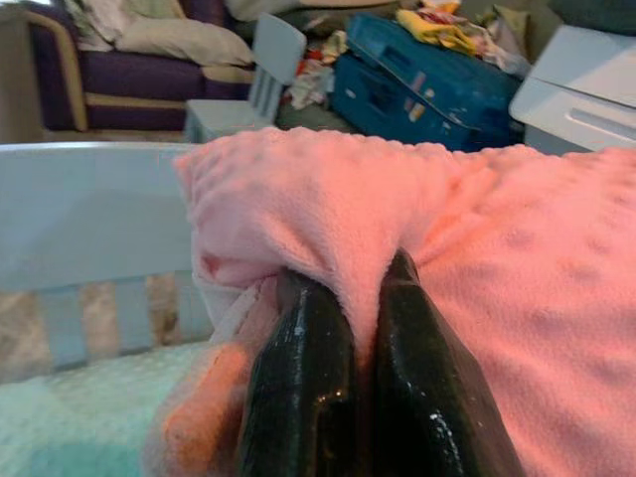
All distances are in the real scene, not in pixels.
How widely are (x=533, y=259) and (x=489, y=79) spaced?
90.2 centimetres

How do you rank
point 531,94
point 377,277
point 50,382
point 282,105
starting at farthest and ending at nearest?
point 282,105, point 531,94, point 50,382, point 377,277

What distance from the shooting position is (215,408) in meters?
0.069

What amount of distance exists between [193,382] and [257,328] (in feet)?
0.057

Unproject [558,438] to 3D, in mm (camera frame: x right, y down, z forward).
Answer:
(44, 38, 76)

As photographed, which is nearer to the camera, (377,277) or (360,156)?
(377,277)

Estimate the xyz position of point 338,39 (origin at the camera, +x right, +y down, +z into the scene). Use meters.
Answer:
(0.049, -0.623, 1.269)

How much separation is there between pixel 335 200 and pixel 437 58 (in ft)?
3.125

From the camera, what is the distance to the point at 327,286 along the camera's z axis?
0.072 metres

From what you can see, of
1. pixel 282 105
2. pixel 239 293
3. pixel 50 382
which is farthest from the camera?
pixel 282 105

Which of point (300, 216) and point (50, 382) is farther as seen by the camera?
point (50, 382)

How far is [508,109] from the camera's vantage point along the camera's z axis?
0.835 meters

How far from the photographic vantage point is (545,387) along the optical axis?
80mm

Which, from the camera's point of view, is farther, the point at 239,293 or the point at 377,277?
the point at 239,293

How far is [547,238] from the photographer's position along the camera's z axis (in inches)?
4.14

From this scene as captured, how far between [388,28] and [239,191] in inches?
41.94

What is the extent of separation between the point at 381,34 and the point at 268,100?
1.521 ft

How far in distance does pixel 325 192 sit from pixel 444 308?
4.2cm

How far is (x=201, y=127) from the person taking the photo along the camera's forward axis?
123.7 cm

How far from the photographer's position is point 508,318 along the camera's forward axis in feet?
0.297

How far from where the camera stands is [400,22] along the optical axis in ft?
3.421

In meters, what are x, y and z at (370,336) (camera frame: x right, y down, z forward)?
(0.008, 0.016, 0.067)

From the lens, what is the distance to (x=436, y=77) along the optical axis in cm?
86.5
